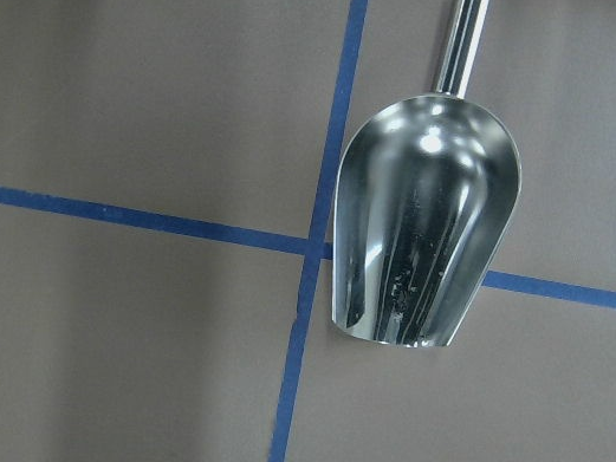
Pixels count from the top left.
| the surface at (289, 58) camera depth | 0.324 meters |
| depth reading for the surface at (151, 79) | 0.323 meters |
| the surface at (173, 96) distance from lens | 0.323 meters |
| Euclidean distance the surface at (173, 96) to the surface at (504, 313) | 0.239 meters |
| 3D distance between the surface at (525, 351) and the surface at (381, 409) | 0.096 meters |
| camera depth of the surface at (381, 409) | 0.335 meters |
